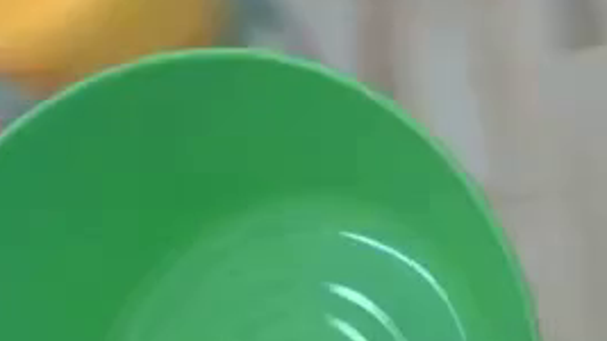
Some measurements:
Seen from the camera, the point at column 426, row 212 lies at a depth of 13 centimetres.
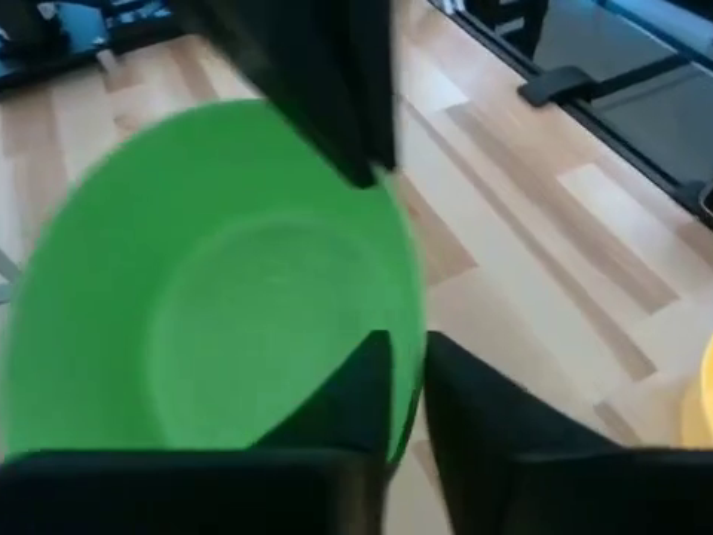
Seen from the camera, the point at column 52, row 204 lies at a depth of 35 centimetres.
